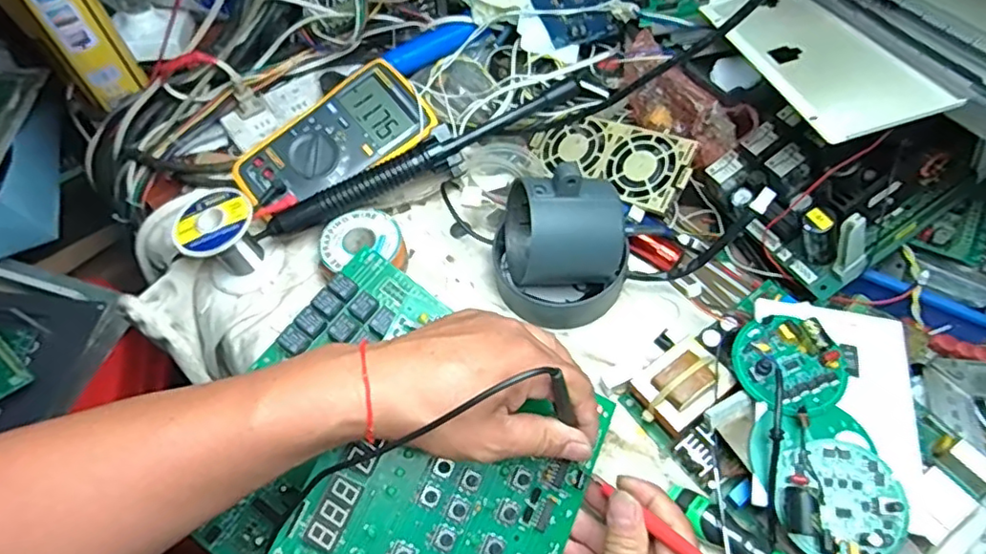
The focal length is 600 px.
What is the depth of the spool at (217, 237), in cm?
50.6
